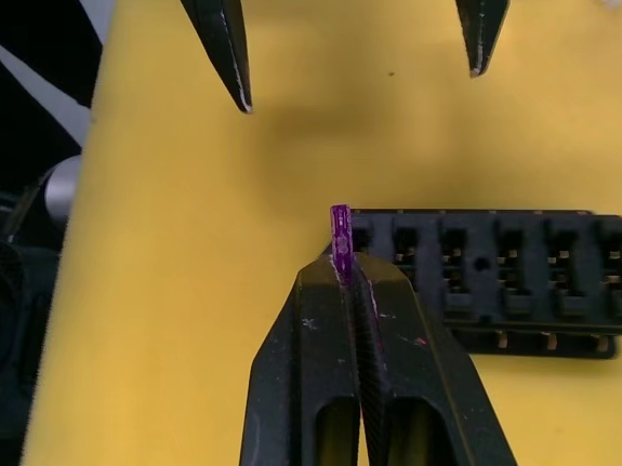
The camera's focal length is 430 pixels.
**Question:** Need to know the nearer one: the point at [498, 351] or the purple fuse at [341, 230].
**Answer:** the purple fuse at [341, 230]

**Question:** Need to know the nearer one: the point at [389, 227] or the point at [391, 266].
**Answer:** the point at [391, 266]

**Question:** Need to know the nearer one: the point at [539, 313] or the point at [382, 295].
**Answer:** the point at [382, 295]

